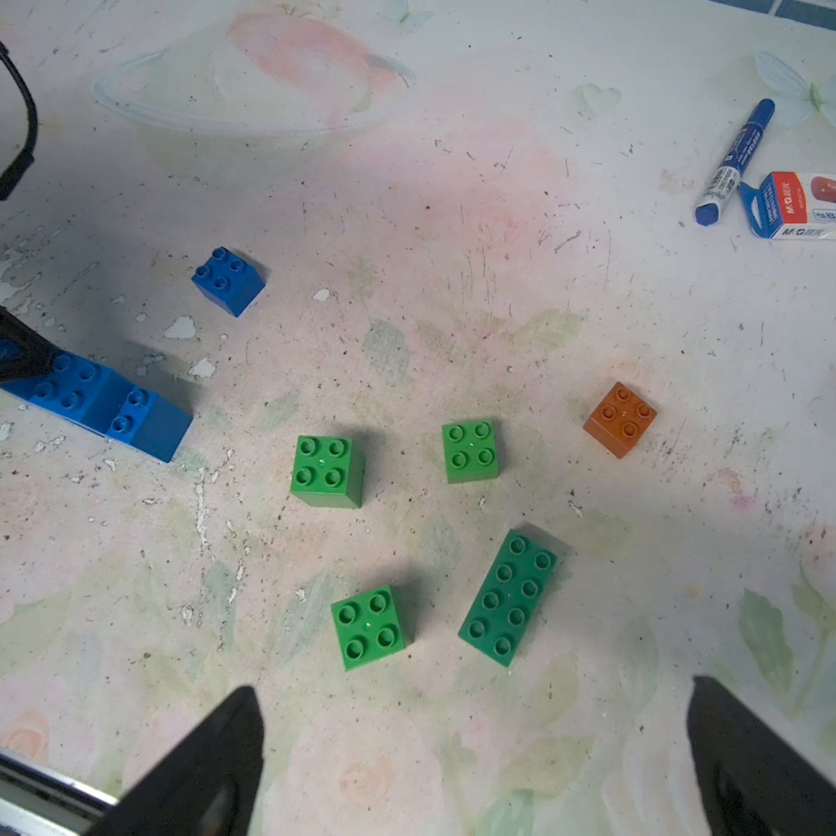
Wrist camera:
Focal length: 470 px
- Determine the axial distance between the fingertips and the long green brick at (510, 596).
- Estimated 134 millimetres.
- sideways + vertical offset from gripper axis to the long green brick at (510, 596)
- Move the gripper 25 millimetres to the right and 106 millimetres down.
